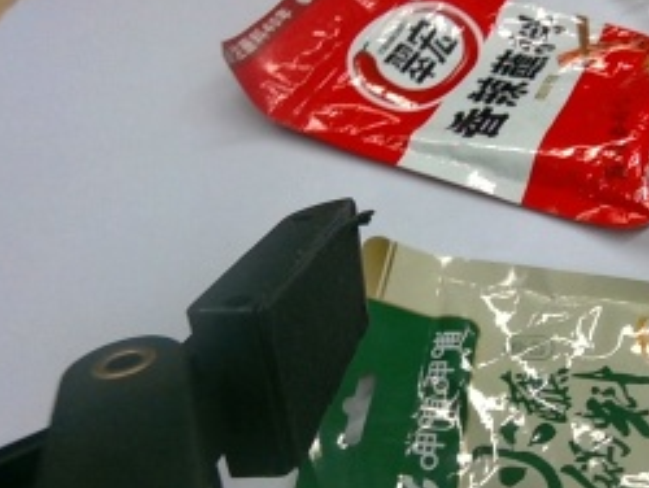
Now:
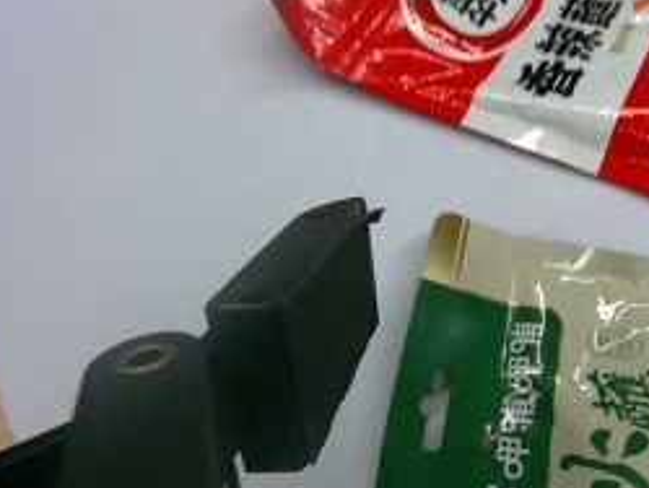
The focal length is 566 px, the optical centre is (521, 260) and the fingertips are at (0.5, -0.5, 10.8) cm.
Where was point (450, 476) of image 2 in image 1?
[368, 469]
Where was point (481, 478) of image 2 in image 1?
[398, 470]
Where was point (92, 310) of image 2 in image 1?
[51, 334]
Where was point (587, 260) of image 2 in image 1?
[506, 276]
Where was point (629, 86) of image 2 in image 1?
[549, 127]
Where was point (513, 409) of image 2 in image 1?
[431, 408]
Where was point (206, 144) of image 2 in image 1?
[166, 188]
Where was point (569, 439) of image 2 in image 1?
[481, 433]
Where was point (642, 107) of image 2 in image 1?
[559, 144]
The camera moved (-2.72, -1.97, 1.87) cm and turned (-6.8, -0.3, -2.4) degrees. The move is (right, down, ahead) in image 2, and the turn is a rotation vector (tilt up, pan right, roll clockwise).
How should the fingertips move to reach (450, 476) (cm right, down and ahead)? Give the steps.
In image 1: (368, 469)
Lens distortion: small
With the camera's turn undone = (368, 469) rotated by (6.8, 0.3, 2.4) degrees = (370, 389)
Parallax in y = 389 − 476 = -87 px
Pixels from centre = 389 − 260 = 129 px
Depth = (focal length × move down − pixels from centre × move ahead) ÷ parallax = (566 × (-1.97) − 129 × 1.87) ÷ (-87) = (-1115.02 − 241.23) ÷ (-87) = -1356.25 ÷ (-87) = 15.6 cm
Right of the camera = (x − centre x) × depth ÷ focal length = (450 − 521) × 15.6 ÷ 566 = -2.0 cm
Down from the camera = (y − centre y) × depth ÷ focal length = (476 − 260) × 15.6 ÷ 566 = 6.0 cm
Offset = (right, down, depth) − fingertips = (-2.0, 6.0, 15.6) − (0.5, -0.5, 10.8) = (-2.5, 6.5, 4.8) cm
Between the fingers? no
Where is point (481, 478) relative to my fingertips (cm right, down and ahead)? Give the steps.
In image 1: (398, 470)
Lens distortion: small
With the camera's turn undone = (398, 470) rotated by (6.8, 0.3, 2.4) degrees = (398, 391)
Parallax in y = 391 − 478 = -87 px
Pixels from centre = 391 − 260 = 131 px
Depth = (focal length × move down − pixels from centre × move ahead) ÷ parallax = (566 × (-1.97) − 131 × 1.87) ÷ (-87) = (-1115.02 − 244.97) ÷ (-87) = -1359.99 ÷ (-87) = 15.6 cm
Right of the camera = (x − centre x) × depth ÷ focal length = (481 − 521) × 15.6 ÷ 566 = -1.1 cm
Down from the camera = (y − centre y) × depth ÷ focal length = (478 − 260) × 15.6 ÷ 566 = 6.0 cm
Offset = (right, down, depth) − fingertips = (-1.1, 6.0, 15.6) − (0.5, -0.5, 10.8) = (-1.6, 6.5, 4.8) cm
Between the fingers? no
